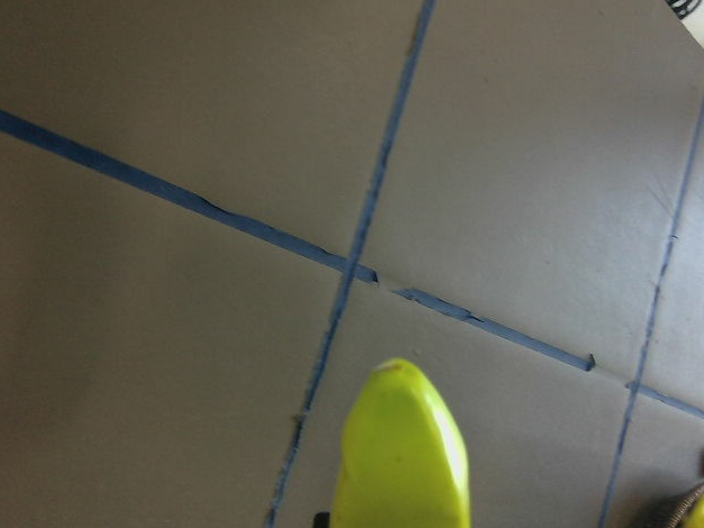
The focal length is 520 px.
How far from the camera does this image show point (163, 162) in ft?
0.992

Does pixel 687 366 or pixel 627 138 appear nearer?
pixel 627 138

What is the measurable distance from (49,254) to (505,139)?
0.351 meters

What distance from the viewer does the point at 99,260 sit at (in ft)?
0.949

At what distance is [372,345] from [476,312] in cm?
10.7

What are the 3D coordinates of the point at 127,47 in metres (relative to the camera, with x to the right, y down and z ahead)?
(-0.124, -0.119, 0.288)

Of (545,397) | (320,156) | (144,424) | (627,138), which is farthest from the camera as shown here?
(627,138)

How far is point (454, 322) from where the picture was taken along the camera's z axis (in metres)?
0.430

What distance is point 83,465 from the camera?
0.959 feet

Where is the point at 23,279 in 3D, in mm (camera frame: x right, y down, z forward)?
(-171, 8, 271)

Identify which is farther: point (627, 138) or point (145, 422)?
point (627, 138)

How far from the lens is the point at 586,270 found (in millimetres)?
517

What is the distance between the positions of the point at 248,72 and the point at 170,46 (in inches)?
1.88

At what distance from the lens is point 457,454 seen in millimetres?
157

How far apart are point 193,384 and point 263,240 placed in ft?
0.325

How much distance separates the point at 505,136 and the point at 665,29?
0.277 meters

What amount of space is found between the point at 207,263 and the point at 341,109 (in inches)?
5.52

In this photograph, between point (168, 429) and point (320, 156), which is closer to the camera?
point (168, 429)

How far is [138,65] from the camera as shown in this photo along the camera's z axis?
0.292 meters

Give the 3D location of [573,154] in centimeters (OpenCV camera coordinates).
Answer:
(20.9, -10.4, 49.3)

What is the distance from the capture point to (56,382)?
0.927ft

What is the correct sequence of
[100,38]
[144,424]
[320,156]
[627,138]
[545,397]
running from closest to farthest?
[100,38] → [144,424] → [320,156] → [545,397] → [627,138]

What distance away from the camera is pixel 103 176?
11.30 inches
